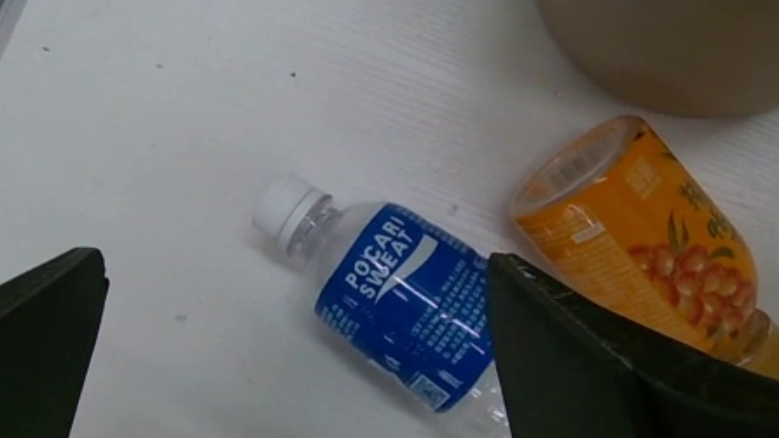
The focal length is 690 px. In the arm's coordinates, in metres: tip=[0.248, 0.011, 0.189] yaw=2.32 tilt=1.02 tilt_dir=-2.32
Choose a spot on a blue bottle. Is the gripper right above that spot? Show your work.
Blue bottle: at (402, 306)
Where the gripper would land: (343, 272)
Offset right in the image ≈ 0.023 m
Offset up in the image ≈ -0.013 m
Image right, in the arm's axes = (cos(yaw), sin(yaw)) = (cos(2.32), sin(2.32)) = (-0.681, 0.732)
Image up, in the arm's axes = (-sin(yaw), cos(yaw)) = (-0.732, -0.681)
Move = offset right × image right + offset up × image up = 0.023 × (-0.681, 0.732) + (-0.013) × (-0.732, -0.681) = (-0.006, 0.026) m
New position = tip + move = (0.248, 0.011) + (-0.006, 0.026) = (0.242, 0.037) m
Distance to move = √((-0.006)² + 0.026²) = 0.027 m
Lined up (within 0.02 m)? 0.027 ≥ 0.02, so no
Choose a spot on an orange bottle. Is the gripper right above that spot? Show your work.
Orange bottle: at (643, 245)
Where the gripper would land: (343, 272)
Offset right in the image ≈ 0.110 m
Offset up in the image ≈ 0.010 m
Image right, in the arm's axes = (cos(yaw), sin(yaw)) = (cos(2.32), sin(2.32)) = (-0.681, 0.732)
Image up, in the arm's axes = (-sin(yaw), cos(yaw)) = (-0.732, -0.681)
Move = offset right × image right + offset up × image up = 0.110 × (-0.681, 0.732) + 0.010 × (-0.732, -0.681) = (-0.082, 0.074) m
New position = tip + move = (0.248, 0.011) + (-0.082, 0.074) = (0.166, 0.085) m
Distance to move = √((-0.082)² + 0.074²) = 0.110 m
Lined up (within 0.02 m)? 0.110 ≥ 0.02, so no
